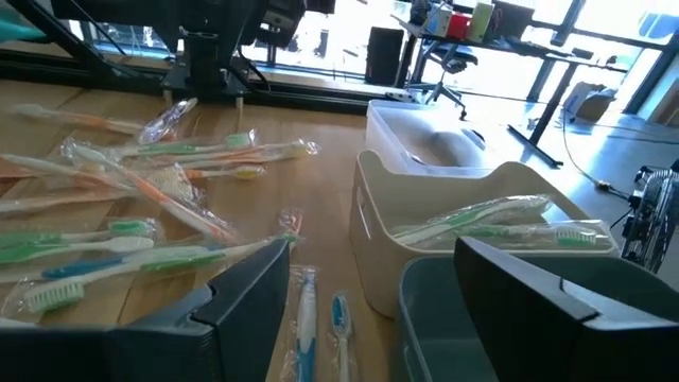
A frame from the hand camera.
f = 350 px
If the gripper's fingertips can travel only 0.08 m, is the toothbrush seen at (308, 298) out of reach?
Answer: yes
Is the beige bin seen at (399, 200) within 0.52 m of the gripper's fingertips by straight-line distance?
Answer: yes
